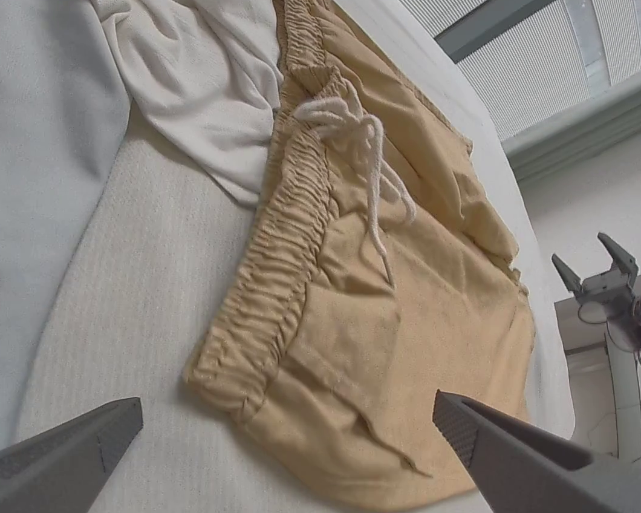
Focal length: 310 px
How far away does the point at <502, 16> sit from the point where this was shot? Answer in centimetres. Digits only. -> 99.8
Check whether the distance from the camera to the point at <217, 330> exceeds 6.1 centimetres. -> yes
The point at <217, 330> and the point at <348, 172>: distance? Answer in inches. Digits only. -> 4.4
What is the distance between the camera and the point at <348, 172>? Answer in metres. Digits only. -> 0.173
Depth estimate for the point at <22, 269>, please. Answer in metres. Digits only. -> 0.066
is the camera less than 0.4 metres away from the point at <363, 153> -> yes
